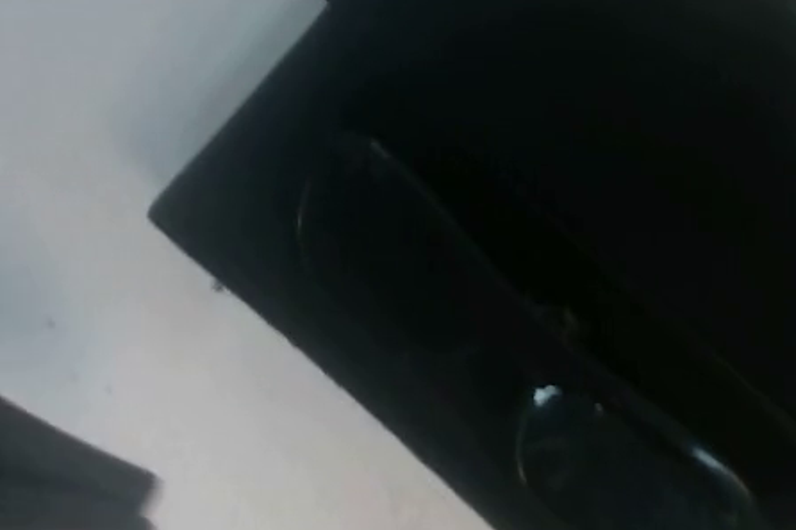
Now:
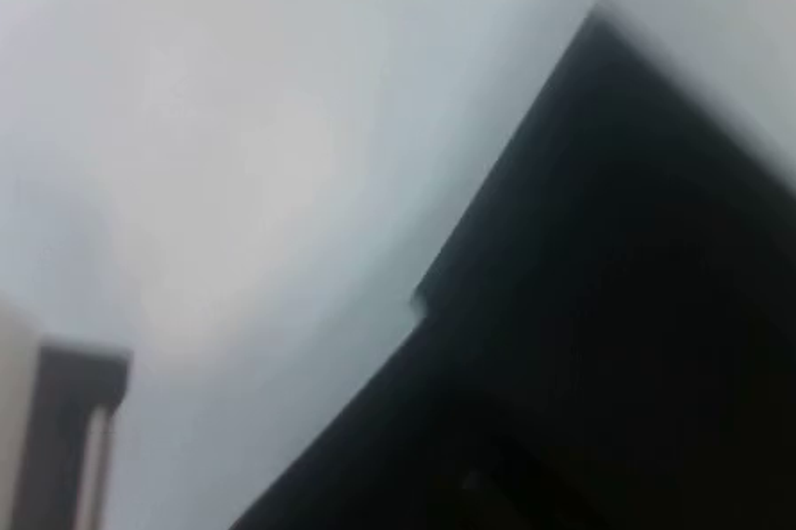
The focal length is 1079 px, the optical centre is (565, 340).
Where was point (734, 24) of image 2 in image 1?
out of view
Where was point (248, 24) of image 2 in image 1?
out of view
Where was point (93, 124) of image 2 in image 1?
out of view
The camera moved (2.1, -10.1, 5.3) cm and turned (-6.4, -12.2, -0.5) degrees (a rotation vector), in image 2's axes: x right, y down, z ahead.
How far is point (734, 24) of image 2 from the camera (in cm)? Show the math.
In image 1: out of view, so can't triangulate
Depth by eye ~ 25.0 cm
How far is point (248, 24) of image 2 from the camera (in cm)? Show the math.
In image 1: out of view, so can't triangulate
Depth by eye ~ 29.7 cm
